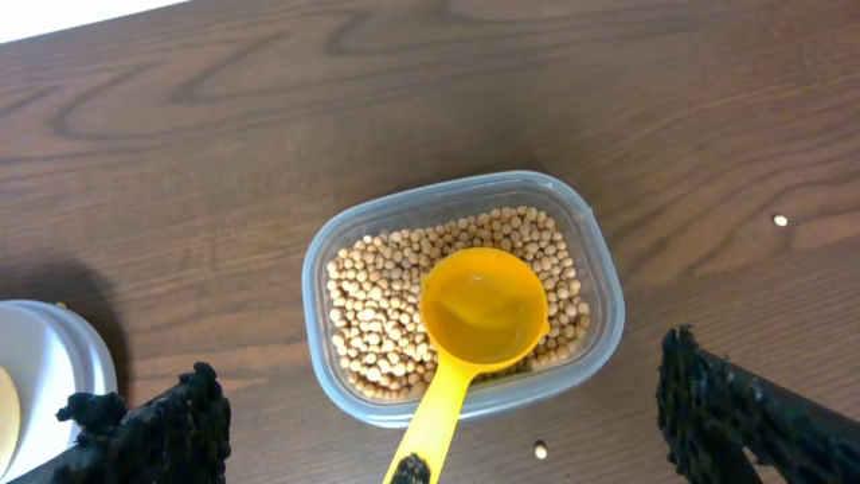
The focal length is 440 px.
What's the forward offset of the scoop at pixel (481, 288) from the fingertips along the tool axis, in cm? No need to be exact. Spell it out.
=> thirteen centimetres
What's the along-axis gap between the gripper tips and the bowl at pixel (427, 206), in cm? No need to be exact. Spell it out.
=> sixteen centimetres
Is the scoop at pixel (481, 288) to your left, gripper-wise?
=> no
